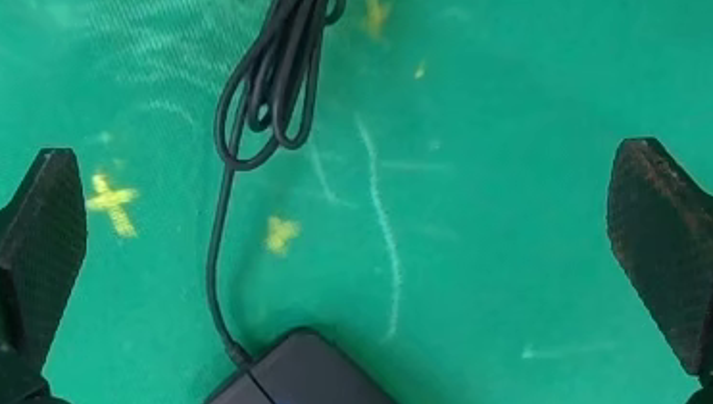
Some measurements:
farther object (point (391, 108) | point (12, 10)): Point (391, 108).
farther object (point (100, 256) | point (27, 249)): Point (100, 256).
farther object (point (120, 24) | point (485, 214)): Point (485, 214).
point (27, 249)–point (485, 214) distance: 20.7 centimeters.
